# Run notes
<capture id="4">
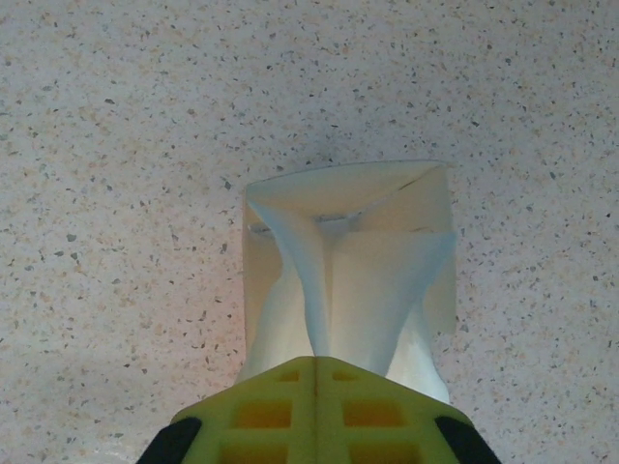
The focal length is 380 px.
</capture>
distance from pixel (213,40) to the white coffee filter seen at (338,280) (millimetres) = 141
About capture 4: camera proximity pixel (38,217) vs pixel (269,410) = pixel (269,410)
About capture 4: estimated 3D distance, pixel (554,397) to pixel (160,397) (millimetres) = 215
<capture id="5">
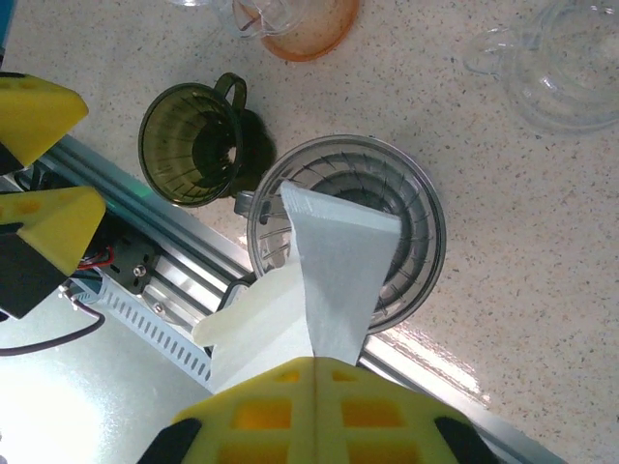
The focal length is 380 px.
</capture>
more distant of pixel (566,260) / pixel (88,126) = pixel (88,126)
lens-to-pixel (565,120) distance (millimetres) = 303
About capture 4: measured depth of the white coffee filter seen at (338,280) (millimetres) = 180
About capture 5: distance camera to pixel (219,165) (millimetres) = 394
